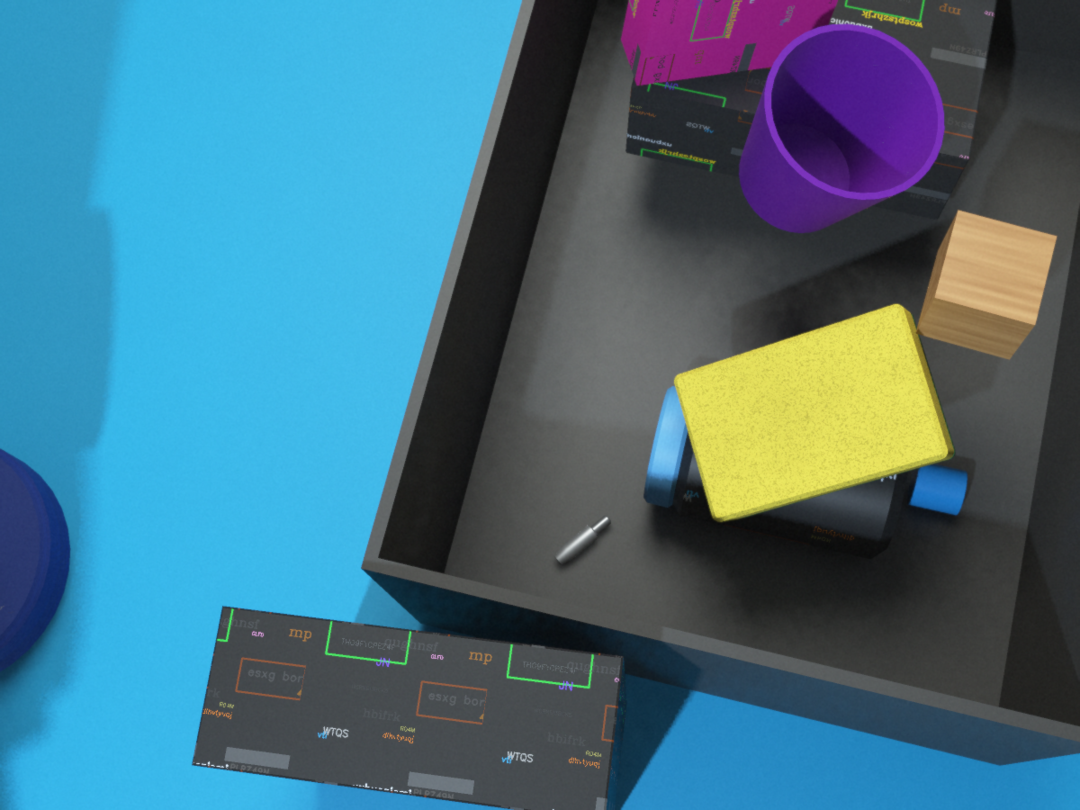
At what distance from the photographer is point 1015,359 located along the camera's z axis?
76.3 cm

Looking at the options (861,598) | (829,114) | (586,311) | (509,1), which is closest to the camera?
(829,114)

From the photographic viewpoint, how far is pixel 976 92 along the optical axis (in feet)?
2.297

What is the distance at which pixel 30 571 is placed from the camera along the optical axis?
2.400 ft

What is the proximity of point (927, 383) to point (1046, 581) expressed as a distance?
4.87 inches

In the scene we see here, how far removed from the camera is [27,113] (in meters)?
0.846

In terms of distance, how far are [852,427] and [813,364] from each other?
0.033 meters

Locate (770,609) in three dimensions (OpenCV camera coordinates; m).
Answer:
(0.119, 0.105, 0.734)

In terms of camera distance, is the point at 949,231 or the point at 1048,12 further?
the point at 1048,12

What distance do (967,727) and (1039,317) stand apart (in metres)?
0.269

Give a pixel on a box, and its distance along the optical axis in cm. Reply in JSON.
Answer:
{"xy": [413, 712], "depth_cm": 52.1}

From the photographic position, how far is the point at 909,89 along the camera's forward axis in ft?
2.082

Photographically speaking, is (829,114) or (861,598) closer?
(829,114)

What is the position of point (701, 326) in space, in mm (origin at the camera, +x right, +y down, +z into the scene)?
(88, -43, 779)

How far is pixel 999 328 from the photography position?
61.6 cm

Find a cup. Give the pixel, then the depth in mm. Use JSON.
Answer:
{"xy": [839, 128], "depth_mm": 682}

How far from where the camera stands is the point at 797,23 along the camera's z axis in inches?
26.57

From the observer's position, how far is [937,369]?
0.764 metres

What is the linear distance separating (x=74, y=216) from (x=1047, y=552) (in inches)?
22.08
